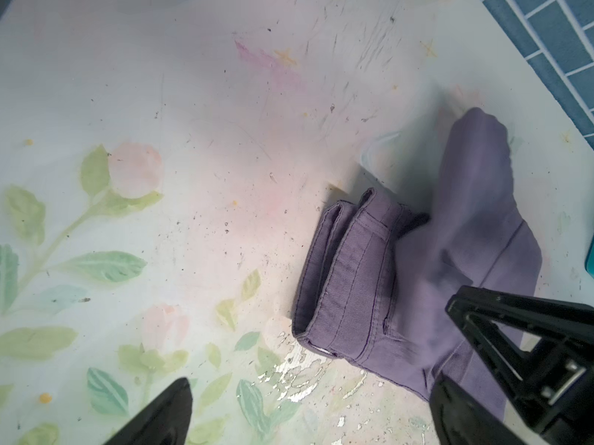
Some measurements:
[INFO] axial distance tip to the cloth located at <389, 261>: 0.171 m
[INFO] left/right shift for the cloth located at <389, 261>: 0.085 m right
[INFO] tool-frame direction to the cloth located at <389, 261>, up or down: down
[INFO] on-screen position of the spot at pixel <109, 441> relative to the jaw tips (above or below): below
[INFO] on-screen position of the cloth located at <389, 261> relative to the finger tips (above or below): above
